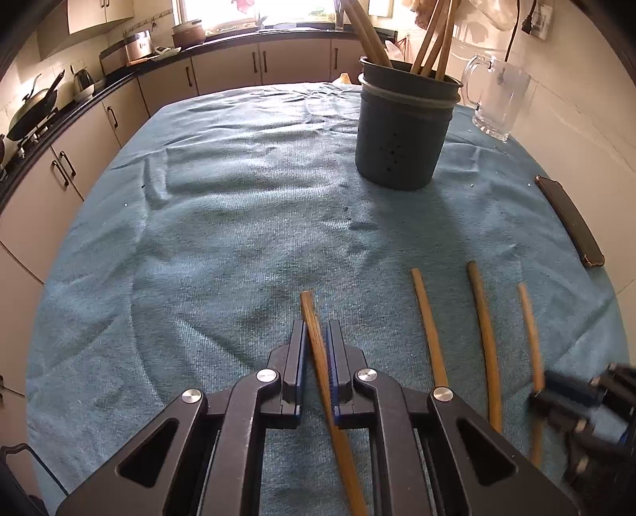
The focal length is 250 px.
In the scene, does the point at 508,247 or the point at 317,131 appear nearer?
the point at 508,247

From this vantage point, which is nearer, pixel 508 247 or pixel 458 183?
pixel 508 247

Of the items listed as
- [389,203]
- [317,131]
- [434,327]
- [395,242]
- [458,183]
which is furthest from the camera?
[317,131]

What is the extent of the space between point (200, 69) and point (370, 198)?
1.380 m

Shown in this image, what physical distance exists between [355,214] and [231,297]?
10.6cm

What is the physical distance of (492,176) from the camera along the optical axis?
0.228m

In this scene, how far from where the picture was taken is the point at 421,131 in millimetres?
148

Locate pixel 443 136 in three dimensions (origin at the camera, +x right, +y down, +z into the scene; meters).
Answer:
(0.102, -0.104, 0.159)

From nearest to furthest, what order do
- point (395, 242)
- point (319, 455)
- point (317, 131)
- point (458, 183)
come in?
1. point (319, 455)
2. point (395, 242)
3. point (458, 183)
4. point (317, 131)

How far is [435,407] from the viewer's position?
2.40 inches

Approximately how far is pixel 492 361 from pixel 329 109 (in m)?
0.340

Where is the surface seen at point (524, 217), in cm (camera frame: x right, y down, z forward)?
(23.2, -5.2, 19.5)

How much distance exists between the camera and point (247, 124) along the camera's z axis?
261 mm

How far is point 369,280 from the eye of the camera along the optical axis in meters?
0.150

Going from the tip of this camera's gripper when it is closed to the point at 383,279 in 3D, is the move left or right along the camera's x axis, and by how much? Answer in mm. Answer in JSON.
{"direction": "right", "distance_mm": 43}

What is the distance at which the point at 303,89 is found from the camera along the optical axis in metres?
0.341

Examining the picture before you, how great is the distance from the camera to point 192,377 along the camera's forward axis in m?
0.112

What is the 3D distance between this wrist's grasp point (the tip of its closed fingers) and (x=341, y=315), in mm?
17

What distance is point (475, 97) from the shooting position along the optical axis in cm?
30.9

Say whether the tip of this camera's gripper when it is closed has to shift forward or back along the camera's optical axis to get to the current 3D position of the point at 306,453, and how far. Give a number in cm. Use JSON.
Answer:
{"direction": "back", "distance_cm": 3.6}

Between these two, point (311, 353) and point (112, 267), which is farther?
point (112, 267)

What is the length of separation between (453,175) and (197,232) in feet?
0.822

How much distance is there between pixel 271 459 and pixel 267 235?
0.139 meters

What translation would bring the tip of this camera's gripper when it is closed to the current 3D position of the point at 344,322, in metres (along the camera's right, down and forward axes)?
(0.016, -0.002, 0.004)

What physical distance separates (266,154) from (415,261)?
0.556ft

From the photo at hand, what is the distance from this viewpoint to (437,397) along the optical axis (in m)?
0.065

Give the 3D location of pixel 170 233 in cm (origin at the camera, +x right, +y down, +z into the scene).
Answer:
(-11.4, -2.4, 16.5)
